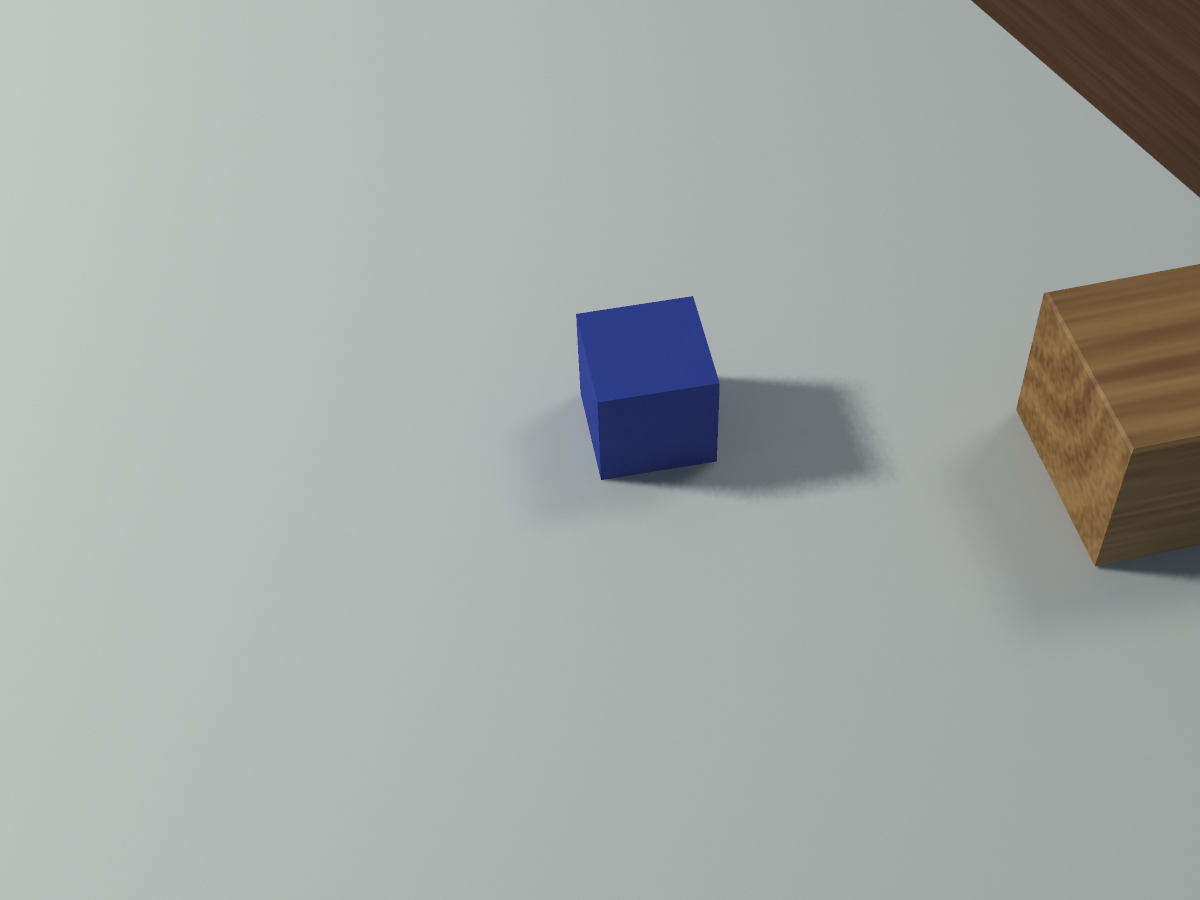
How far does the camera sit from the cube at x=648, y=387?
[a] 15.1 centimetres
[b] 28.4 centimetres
b
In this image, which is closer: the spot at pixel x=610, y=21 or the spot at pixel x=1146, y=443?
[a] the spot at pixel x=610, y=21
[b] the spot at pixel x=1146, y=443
b
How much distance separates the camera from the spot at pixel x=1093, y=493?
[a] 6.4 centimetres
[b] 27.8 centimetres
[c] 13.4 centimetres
b
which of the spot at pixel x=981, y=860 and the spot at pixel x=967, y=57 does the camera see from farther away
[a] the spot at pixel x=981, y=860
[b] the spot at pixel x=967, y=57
b
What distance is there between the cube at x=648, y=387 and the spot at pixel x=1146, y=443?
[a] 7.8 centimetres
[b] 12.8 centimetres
a
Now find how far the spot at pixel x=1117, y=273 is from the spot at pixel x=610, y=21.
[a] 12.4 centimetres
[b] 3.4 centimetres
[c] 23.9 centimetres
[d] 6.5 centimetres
a
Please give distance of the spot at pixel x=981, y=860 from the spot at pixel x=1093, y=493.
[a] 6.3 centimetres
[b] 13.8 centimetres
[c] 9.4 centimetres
a
